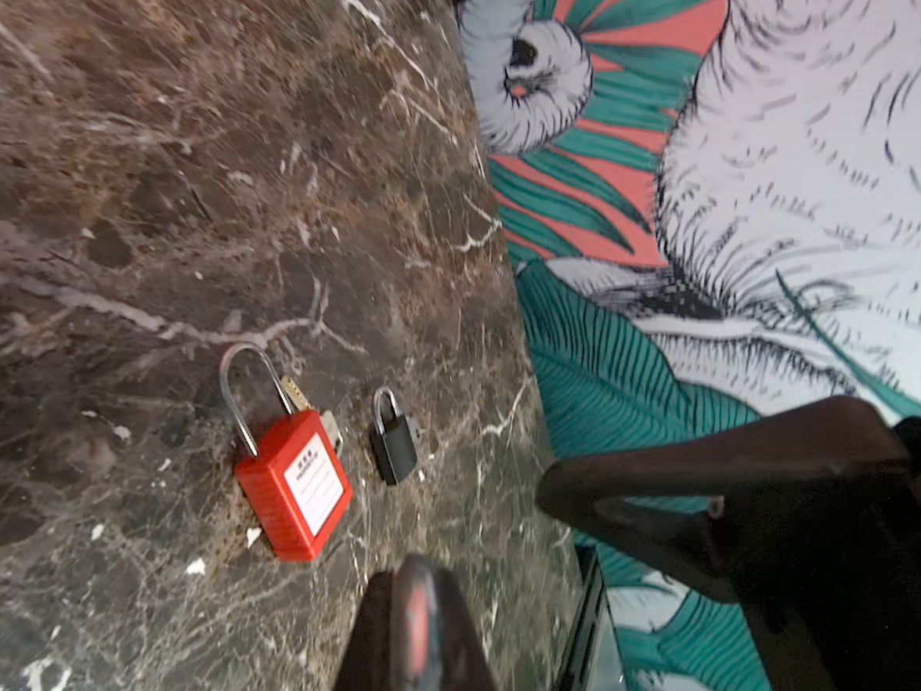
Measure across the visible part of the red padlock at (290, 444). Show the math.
Actual size ~ 4.0 cm
Edges: (235, 469), (324, 430)
Size in the image = sqrt((324 - 235)**2 + (469 - 430)**2) = 97 px
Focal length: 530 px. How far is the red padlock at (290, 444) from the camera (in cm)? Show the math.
Distance = focal length * actual size / size in the image = 530 * 4.0 / 97 = 21.9 cm
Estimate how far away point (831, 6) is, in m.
0.555
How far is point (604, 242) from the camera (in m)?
0.668
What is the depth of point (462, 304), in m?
0.471
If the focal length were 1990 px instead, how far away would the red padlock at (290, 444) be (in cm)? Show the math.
Distance = focal length * actual size / size in the image = 1990 * 4.0 / 97 = 82.1 cm
